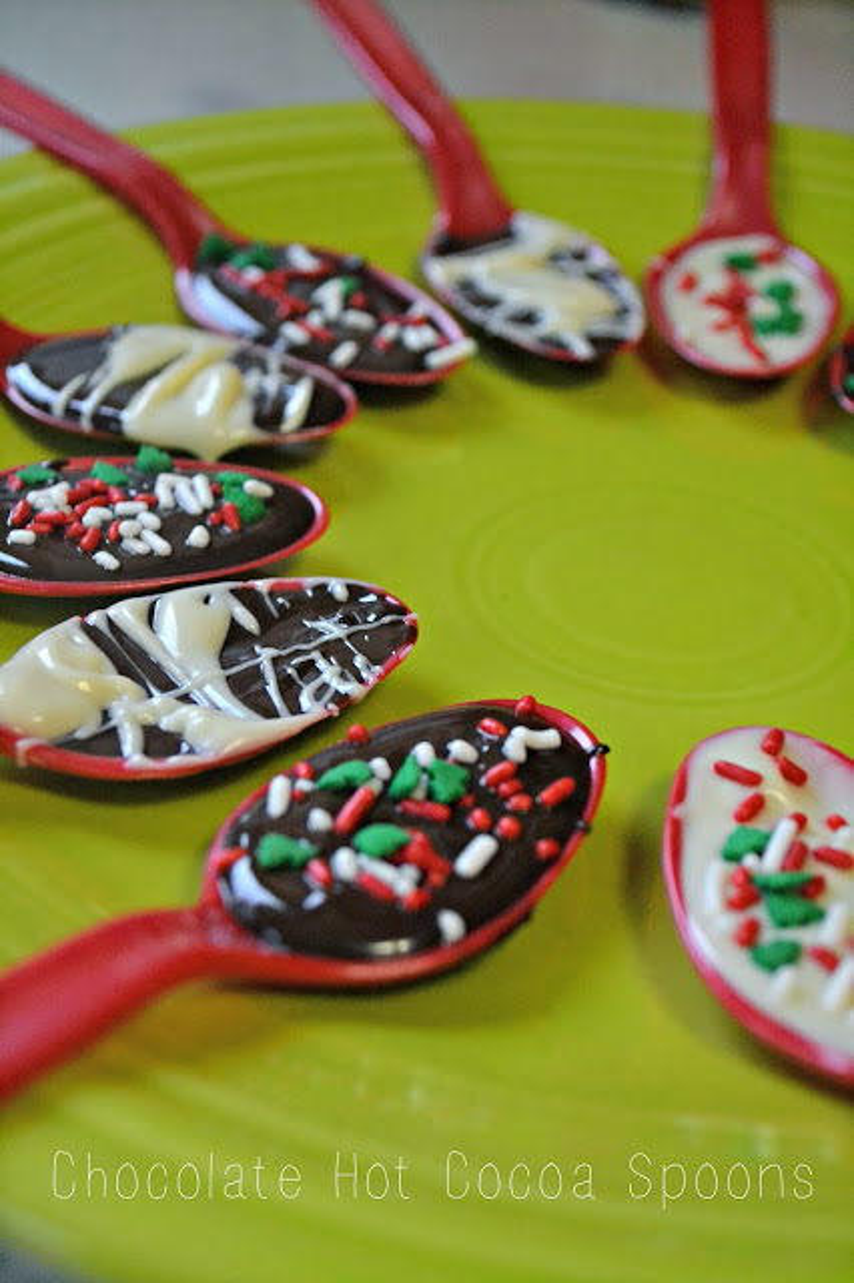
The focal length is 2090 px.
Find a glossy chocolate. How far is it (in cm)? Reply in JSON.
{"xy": [438, 816], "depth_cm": 27.4}
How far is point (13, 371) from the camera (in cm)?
35.7
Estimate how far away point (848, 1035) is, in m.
0.254
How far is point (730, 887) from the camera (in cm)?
27.1
